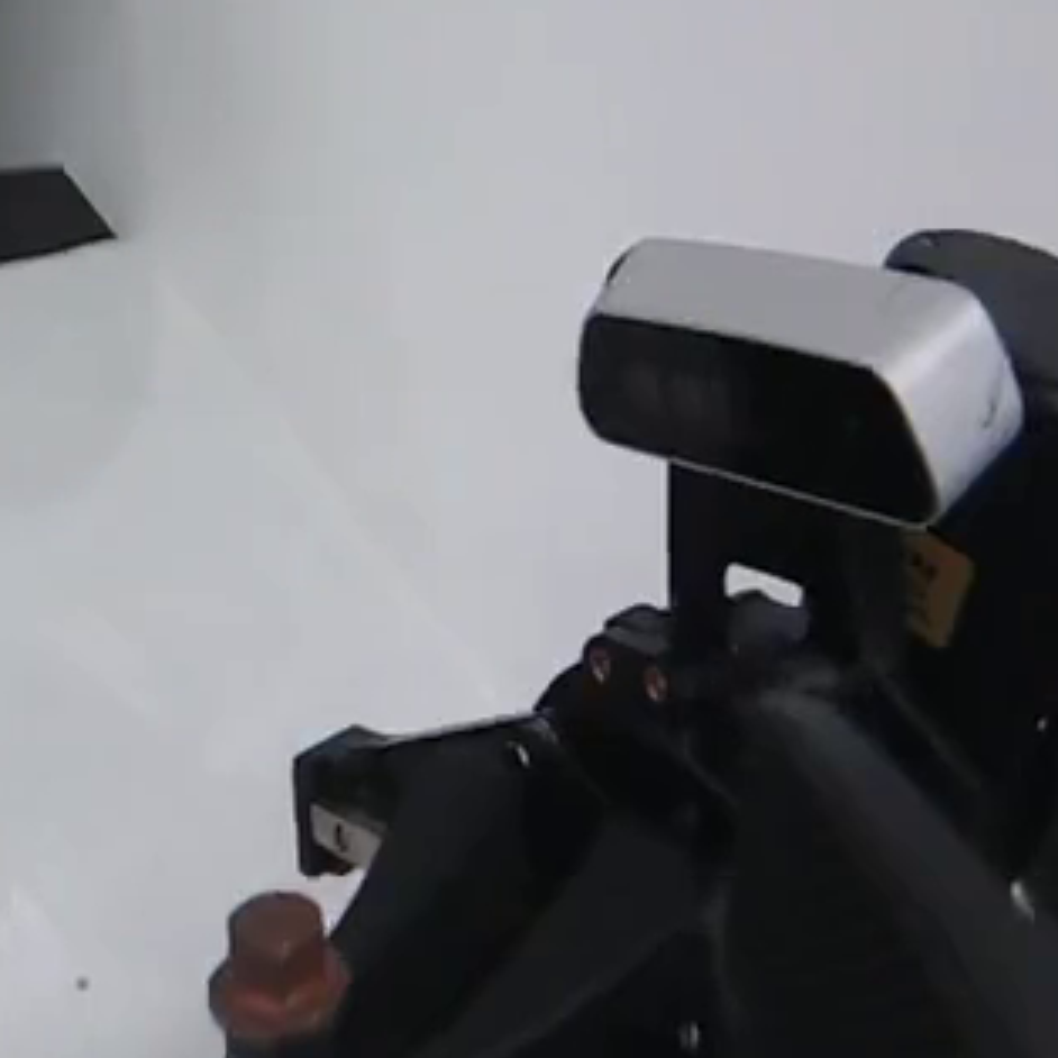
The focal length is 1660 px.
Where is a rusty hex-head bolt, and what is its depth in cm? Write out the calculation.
Location: (277, 988)
Opposite edges: (220, 968), (345, 968)
Span in pixels = 345 - 220 = 125 px
True span ≈ 1.7 cm
Distance = focal length * true span / span in pixels = 1660 * 1.7 / 125 = 22.6 cm
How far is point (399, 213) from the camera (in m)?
0.636
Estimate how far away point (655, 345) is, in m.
0.259
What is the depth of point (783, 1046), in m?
0.108
